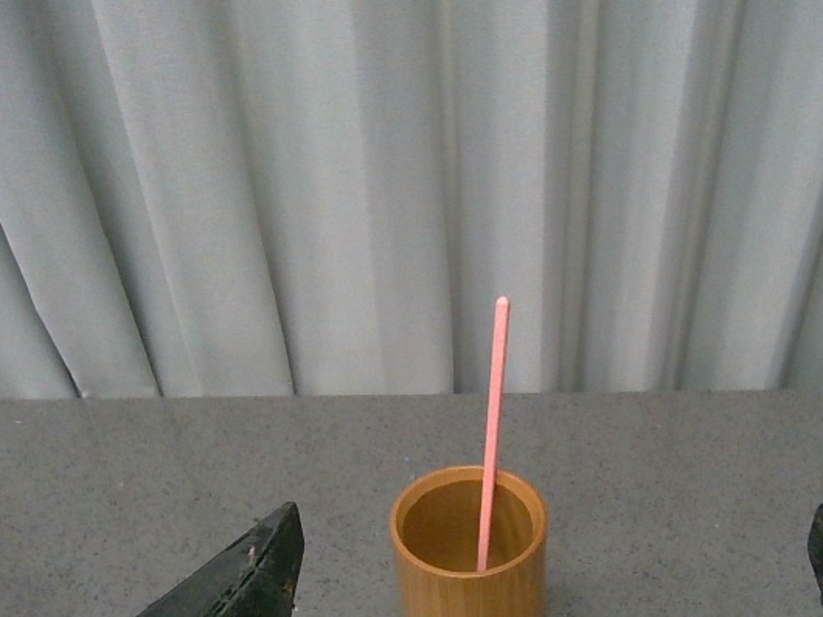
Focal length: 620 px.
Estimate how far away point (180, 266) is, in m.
0.57
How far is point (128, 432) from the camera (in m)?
0.60
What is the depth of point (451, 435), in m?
0.59
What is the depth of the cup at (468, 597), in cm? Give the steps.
Physical size: about 7.4 cm
Endpoints: (401, 597), (544, 597)
Apparent size = 544 - 401 = 143 px
Distance = focal length * physical size / apparent size = 620 * 7.4 / 143 = 32.1 cm
